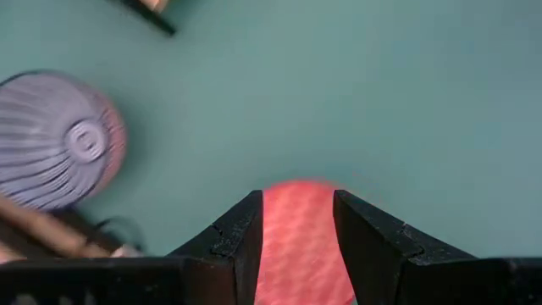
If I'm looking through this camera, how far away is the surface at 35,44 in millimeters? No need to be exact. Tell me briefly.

Depth: 279 millimetres.

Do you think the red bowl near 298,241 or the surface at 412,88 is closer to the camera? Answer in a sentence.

The red bowl near 298,241 is the nearer one.

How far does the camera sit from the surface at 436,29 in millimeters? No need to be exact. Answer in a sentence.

I'd estimate 281 millimetres.

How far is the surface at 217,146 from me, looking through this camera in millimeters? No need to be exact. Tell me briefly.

About 286 millimetres from the camera.

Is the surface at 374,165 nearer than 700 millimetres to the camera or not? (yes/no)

Yes

